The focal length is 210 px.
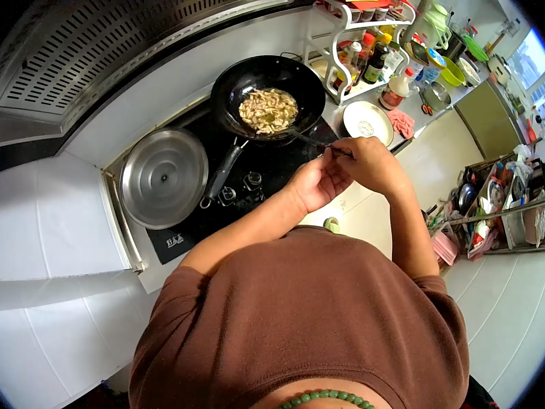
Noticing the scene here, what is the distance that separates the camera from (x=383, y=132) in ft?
2.180

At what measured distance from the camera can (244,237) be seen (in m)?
0.332

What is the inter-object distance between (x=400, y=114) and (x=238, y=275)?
0.857 m

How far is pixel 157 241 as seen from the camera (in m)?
0.629

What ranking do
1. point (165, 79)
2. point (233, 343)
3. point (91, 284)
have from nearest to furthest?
point (233, 343) < point (165, 79) < point (91, 284)

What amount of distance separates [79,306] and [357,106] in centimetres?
131.8

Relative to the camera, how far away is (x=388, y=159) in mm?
251

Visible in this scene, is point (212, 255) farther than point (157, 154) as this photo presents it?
No

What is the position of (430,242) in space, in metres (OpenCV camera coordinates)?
(0.258, 0.062, 0.268)

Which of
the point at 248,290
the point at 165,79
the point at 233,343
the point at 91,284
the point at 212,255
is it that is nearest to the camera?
the point at 233,343

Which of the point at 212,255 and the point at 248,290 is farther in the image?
the point at 212,255

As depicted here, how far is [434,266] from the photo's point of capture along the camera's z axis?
0.270 m

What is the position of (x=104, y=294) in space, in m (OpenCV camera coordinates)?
(-0.712, 0.389, 0.621)

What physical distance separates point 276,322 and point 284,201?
19.0cm

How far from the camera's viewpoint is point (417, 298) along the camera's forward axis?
0.189 metres

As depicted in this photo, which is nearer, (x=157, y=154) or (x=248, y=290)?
(x=248, y=290)

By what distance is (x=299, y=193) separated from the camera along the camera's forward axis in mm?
328

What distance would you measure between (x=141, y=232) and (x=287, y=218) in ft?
1.898

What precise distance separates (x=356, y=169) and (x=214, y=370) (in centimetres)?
29.4

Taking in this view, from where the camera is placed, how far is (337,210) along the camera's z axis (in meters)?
1.463

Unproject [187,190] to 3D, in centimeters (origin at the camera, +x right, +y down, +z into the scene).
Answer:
(-24.7, -4.2, 57.8)

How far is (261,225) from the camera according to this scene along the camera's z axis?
0.332m

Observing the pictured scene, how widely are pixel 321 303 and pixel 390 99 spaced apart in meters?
0.781
